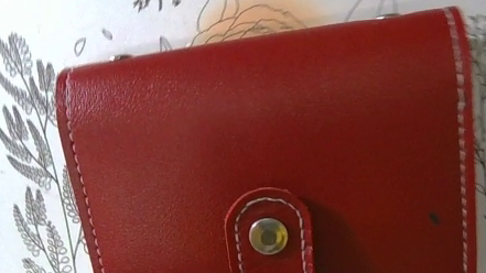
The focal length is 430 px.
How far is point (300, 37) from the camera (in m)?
0.106
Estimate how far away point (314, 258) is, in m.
0.111
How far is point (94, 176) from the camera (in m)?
0.114
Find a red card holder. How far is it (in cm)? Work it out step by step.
Pixel: (271, 181)
Endpoints: (81, 213), (473, 152)
Size in the image = sqrt((473 - 81)**2 + (213 - 152)**2) = 397 px
Real size ~ 10.3 cm
Depth = focal length * real size / size in the image = 430 * 10.3 / 397 = 11.2 cm
